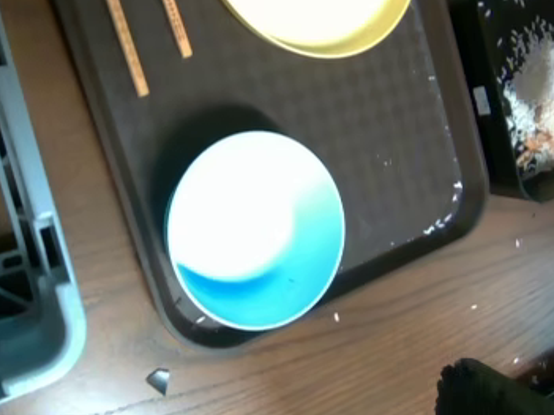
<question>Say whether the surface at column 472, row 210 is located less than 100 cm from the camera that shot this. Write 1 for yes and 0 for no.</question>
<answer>1</answer>
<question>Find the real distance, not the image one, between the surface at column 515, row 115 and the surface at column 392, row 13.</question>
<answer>16.6 cm</answer>
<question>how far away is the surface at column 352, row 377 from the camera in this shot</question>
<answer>41.2 cm</answer>
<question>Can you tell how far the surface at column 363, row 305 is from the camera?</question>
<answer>41.7 cm</answer>
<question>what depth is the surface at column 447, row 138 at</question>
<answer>45.6 cm</answer>
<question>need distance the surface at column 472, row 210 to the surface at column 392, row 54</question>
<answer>14.7 cm</answer>
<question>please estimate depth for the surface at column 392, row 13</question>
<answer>40.7 cm</answer>
